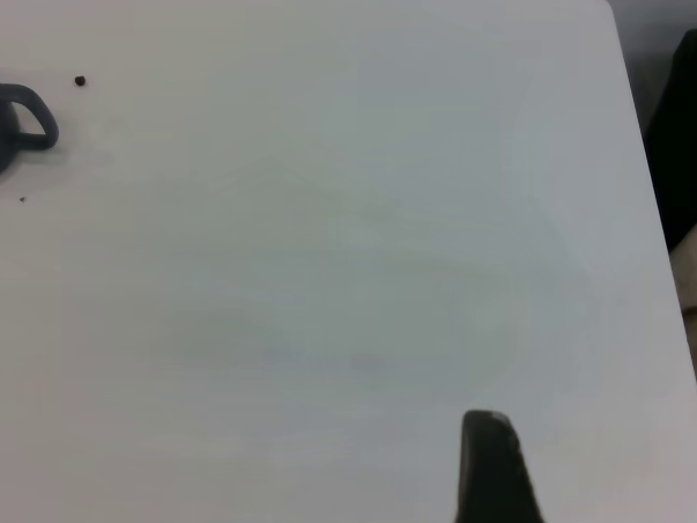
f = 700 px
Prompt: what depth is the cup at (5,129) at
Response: approx. 56.5 cm

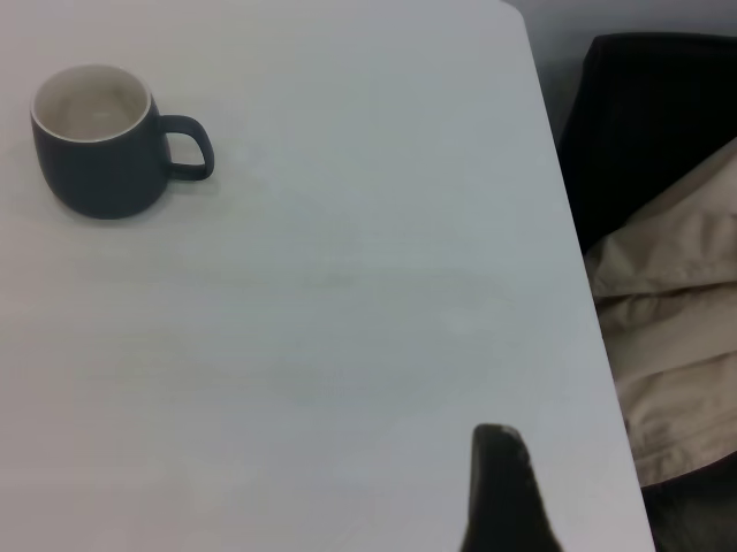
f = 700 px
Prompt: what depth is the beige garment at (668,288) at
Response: approx. 65.8 cm

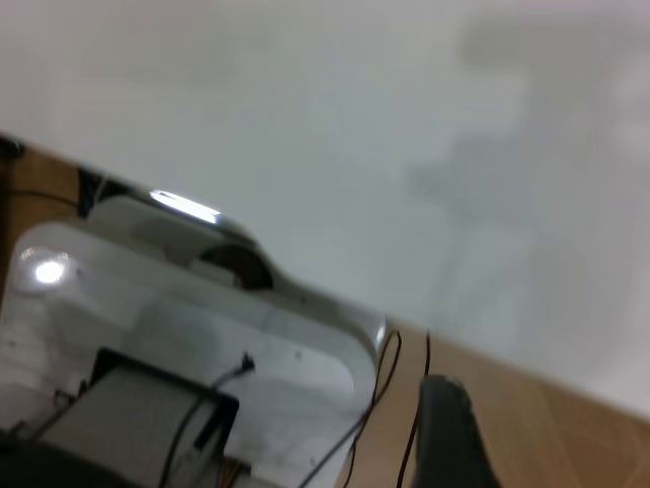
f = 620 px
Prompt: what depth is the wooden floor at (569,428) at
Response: approx. 111.8 cm

